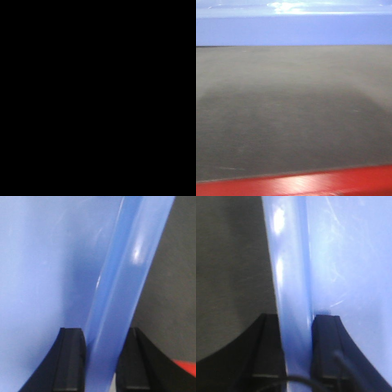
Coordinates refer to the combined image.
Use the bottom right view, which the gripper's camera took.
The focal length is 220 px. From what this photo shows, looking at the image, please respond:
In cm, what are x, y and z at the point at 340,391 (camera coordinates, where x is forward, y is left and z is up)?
(7.1, -1.4, -3.0)

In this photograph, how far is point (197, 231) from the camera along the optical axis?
0.974 feet

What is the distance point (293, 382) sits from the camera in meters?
0.093

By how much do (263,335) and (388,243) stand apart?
78 mm

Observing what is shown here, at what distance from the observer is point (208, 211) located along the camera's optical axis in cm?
29.4

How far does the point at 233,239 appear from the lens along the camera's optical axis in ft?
0.979

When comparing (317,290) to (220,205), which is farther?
(220,205)

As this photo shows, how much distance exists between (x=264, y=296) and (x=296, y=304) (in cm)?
20.0

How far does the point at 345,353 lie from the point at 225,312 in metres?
0.245

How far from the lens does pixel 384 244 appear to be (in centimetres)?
11.5

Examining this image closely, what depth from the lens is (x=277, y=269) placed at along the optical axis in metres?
0.096

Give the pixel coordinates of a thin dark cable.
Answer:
(297, 379)

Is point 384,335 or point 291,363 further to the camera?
point 384,335

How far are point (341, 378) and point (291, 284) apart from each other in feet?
0.147

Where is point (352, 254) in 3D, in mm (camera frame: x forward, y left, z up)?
(117, -31, 21)

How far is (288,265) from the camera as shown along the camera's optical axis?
0.321 ft

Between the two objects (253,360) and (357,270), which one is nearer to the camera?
(253,360)

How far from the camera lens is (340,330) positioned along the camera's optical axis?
0.319 ft
